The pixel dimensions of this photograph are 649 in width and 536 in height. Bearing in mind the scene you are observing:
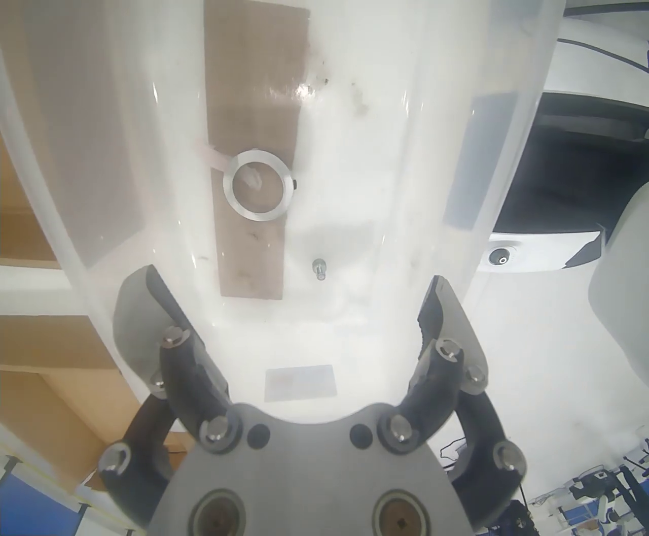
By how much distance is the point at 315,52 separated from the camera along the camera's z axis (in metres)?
0.147

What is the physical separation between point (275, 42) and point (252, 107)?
0.040 m

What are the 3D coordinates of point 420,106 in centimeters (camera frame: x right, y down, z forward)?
(7.3, -11.2, 16.4)

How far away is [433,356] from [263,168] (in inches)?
6.56

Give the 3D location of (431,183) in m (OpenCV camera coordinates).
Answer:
(0.091, -0.065, 0.186)

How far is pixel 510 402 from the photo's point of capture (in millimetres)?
1720

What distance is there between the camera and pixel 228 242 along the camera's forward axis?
0.214 m

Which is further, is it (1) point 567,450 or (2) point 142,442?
(1) point 567,450

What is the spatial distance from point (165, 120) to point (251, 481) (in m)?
0.210

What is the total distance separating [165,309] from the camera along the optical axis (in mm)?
87

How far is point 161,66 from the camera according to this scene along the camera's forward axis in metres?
0.148

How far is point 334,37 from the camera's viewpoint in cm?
14.4

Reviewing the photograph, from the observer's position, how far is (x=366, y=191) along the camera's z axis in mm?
196

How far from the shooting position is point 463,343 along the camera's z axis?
88 millimetres

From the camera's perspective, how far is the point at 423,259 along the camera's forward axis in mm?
221

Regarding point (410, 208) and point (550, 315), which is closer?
point (410, 208)

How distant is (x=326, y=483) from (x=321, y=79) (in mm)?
200

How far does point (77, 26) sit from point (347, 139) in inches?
6.58

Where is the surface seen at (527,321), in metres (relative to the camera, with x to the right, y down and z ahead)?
(1.183, 0.297, 1.294)

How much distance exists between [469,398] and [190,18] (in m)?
0.240

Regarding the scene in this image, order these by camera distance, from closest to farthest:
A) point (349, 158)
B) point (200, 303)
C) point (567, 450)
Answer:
point (349, 158)
point (200, 303)
point (567, 450)

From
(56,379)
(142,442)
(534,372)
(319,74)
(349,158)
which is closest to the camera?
(142,442)
